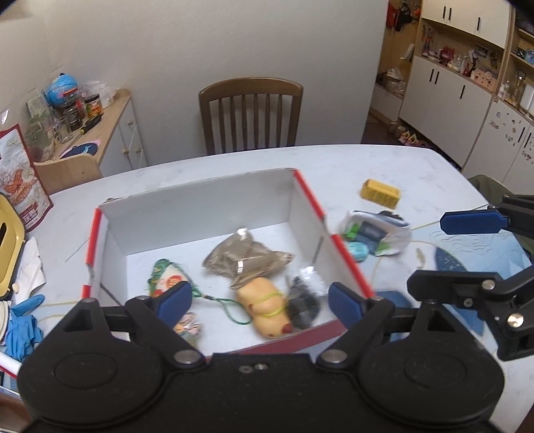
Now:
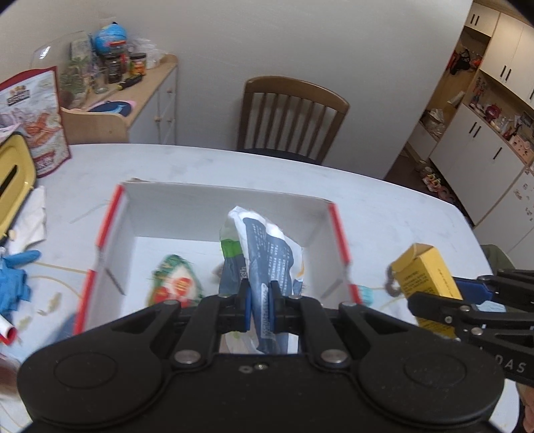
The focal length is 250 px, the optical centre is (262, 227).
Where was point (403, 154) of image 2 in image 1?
[372, 121]
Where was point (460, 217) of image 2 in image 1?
[439, 159]
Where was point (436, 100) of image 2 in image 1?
[389, 60]
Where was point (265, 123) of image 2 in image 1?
[228, 128]
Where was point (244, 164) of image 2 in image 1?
[212, 165]
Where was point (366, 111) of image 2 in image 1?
[322, 89]
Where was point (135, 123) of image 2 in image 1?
[103, 159]
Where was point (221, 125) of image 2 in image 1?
[188, 142]
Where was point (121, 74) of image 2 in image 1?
[81, 119]
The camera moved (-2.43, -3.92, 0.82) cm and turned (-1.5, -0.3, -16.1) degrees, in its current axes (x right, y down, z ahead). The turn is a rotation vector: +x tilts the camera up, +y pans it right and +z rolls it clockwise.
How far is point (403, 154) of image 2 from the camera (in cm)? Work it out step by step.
In image 1: (372, 121)
Lens distortion: too large to triangulate
Estimated depth ≈ 251.1 cm
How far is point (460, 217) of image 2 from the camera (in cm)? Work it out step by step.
In image 1: (439, 159)
Lens distortion: too large to triangulate
Estimated depth ≈ 60.2 cm
